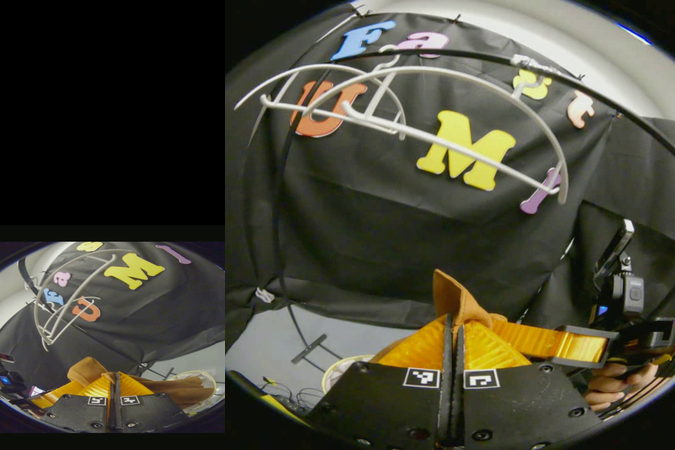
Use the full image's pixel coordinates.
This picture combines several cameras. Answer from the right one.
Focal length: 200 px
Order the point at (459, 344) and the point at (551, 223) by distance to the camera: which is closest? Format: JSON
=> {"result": "point at (459, 344)"}
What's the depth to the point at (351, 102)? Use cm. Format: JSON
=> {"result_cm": 52.7}
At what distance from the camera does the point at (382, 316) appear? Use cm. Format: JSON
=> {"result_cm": 103.5}
